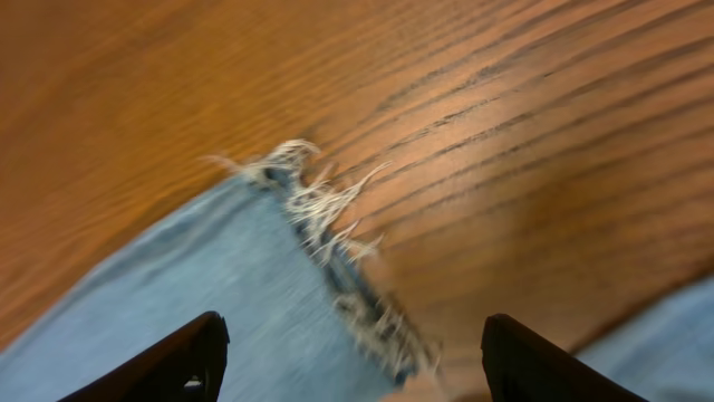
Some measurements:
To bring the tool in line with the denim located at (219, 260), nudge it left.
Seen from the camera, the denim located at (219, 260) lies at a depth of twenty centimetres.
